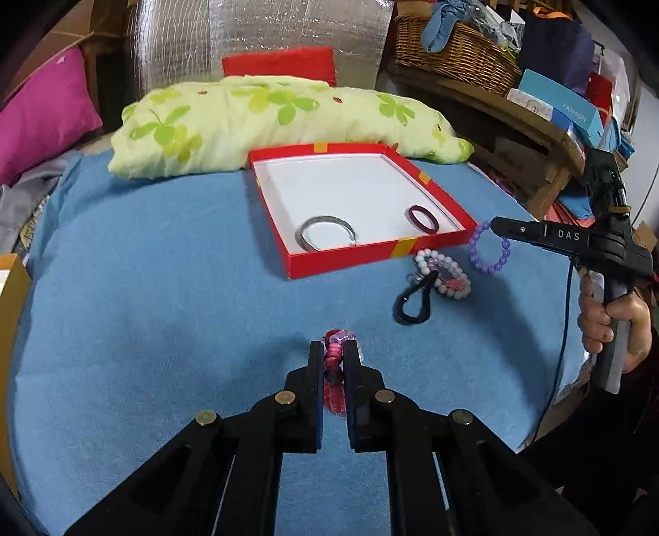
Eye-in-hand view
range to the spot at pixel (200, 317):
8 inches
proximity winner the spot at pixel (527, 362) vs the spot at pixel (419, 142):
The spot at pixel (527, 362)
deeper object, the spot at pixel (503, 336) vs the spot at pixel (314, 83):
The spot at pixel (314, 83)
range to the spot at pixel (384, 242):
10 inches
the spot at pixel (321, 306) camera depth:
9 inches
